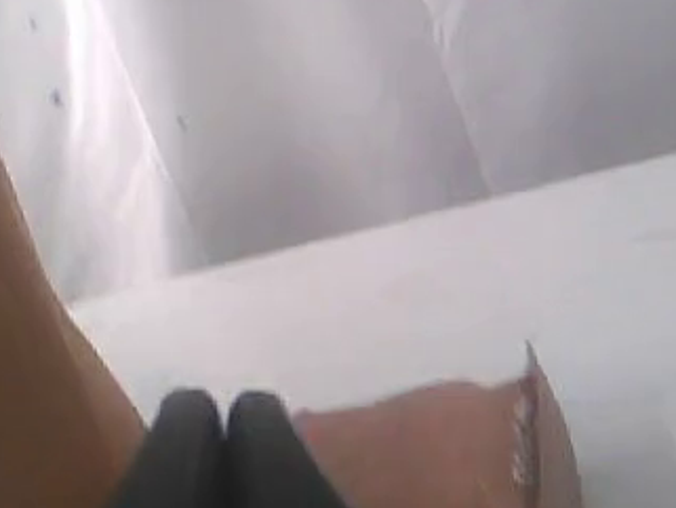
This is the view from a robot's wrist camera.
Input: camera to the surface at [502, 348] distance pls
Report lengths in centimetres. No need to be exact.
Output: 58 cm
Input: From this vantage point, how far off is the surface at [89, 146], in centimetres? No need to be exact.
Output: 85 cm
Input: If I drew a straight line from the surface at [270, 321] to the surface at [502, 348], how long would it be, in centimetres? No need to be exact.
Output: 17 cm
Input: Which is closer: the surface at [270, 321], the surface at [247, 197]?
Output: The surface at [270, 321]
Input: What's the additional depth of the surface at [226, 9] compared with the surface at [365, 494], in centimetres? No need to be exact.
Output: 37 cm
